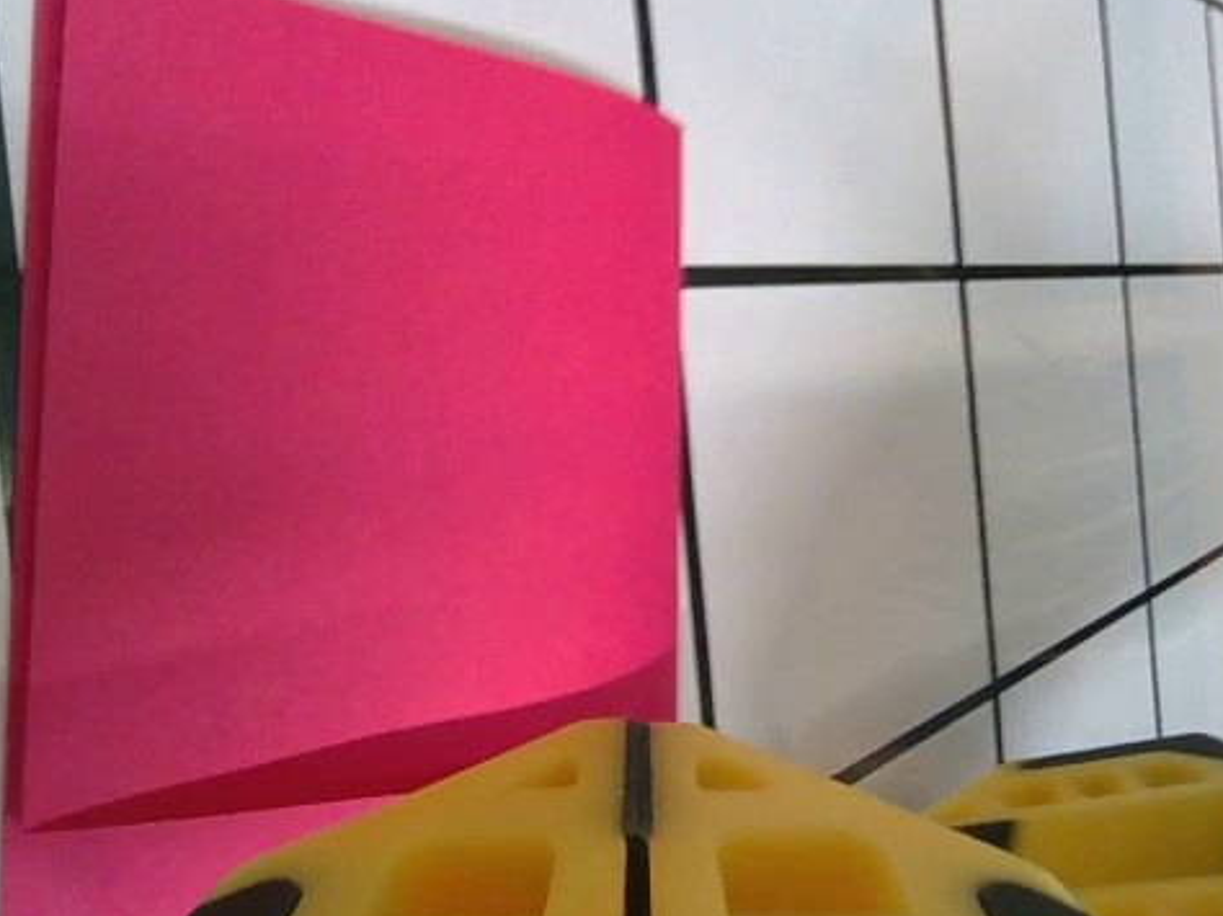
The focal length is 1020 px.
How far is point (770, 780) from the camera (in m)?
0.078
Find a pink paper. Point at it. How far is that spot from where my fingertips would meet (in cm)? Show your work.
Where the fingertips would meet: pixel (640, 769), depth ≈ 9.4 cm
Pink paper: pixel (347, 545), depth ≈ 13.1 cm
Forward = object depth - fingertip depth = 13.1 - 9.4 = 3.7 cm
Right of the fingertips ≈ -3.7 cm
Down from the fingertips ≈ -1.5 cm
Total distance = √(forward² + right² + down²) = √(3.7² + (-3.7)² + (-1.5)²) = 5.4 cm
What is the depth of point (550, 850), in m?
0.070
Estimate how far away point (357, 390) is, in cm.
13.3
